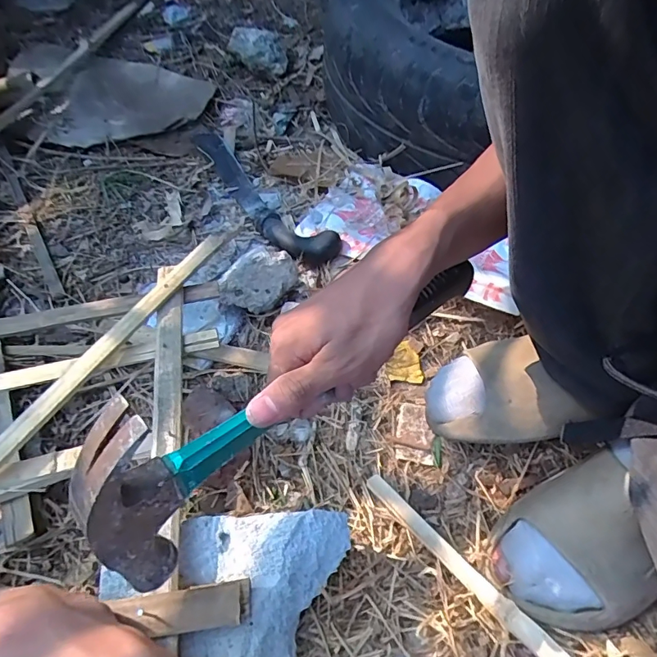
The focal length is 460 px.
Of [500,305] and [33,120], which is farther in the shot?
[33,120]

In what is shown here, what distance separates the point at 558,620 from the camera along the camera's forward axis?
1.179 feet

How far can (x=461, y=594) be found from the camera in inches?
14.87

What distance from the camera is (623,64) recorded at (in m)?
0.157

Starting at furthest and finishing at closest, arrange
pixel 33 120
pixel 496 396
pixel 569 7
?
pixel 33 120 > pixel 496 396 > pixel 569 7

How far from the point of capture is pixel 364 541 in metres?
0.410

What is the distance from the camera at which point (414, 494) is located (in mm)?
447

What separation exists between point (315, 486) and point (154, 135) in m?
0.680

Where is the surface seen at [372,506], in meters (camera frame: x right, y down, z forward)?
(0.042, 0.169, 0.433)

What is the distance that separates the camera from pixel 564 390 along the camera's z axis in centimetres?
41.8

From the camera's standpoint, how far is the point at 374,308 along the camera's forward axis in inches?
10.89

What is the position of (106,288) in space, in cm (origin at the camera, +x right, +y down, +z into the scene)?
(-27.6, -4.9, 56.9)

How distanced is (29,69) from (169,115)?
29.9 centimetres

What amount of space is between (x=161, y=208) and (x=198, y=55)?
0.466 meters

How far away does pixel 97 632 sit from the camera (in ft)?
0.779

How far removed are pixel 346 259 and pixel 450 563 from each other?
365mm

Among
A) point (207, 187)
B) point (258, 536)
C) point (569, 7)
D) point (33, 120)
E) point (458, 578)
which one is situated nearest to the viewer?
point (569, 7)

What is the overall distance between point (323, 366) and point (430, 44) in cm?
52.5

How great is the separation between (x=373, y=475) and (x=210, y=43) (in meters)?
0.926

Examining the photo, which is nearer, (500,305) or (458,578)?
(458,578)

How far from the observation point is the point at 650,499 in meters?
0.317

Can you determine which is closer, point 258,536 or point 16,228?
point 258,536

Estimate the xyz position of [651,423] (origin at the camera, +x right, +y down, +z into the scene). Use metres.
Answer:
(0.247, 0.073, 0.349)
